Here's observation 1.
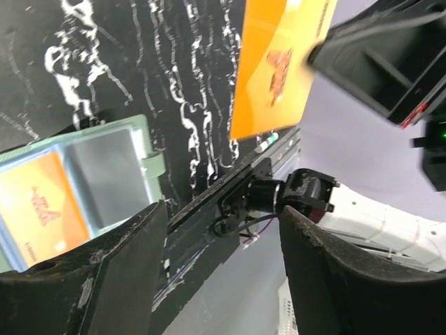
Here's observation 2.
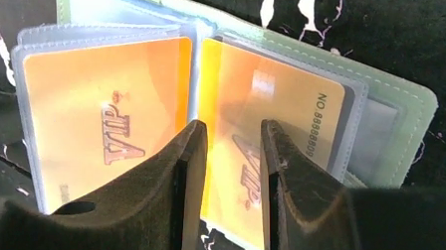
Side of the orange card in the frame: left.
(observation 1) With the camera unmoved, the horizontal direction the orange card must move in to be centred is right.
